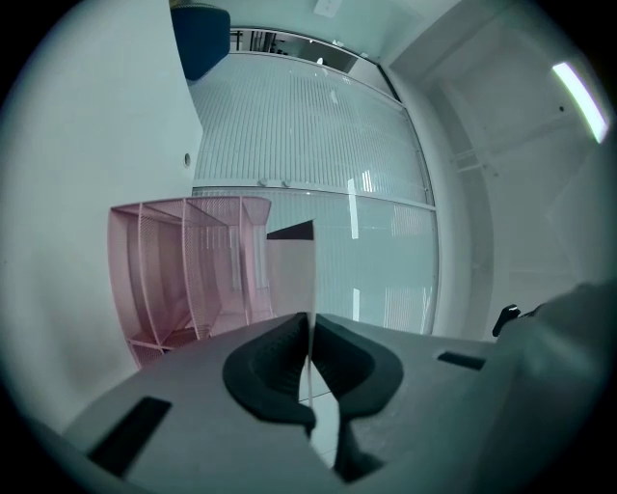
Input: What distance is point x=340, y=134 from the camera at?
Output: I'd say 709 mm.
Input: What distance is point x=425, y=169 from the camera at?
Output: I'd say 1031 mm.
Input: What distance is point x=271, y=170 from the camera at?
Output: I'd say 562 mm.
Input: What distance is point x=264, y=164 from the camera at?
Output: I'd say 553 mm.
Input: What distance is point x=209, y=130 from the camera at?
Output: I'd say 463 mm.
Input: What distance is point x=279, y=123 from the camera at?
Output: I'd say 581 mm.
